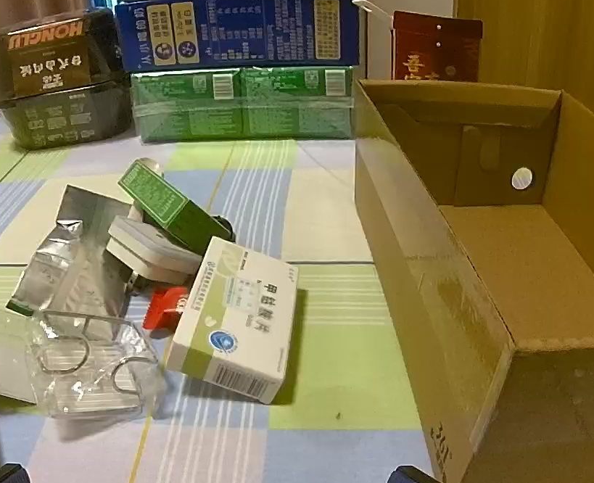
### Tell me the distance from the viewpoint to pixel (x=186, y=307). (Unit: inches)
About 13.3 inches

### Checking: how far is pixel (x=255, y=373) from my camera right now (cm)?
About 31.8 centimetres

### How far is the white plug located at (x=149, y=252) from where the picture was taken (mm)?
About 390 millimetres

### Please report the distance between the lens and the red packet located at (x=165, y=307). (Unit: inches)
About 15.0 inches

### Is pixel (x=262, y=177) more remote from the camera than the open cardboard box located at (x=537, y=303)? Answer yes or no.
Yes

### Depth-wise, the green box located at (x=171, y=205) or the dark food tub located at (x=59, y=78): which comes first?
The green box

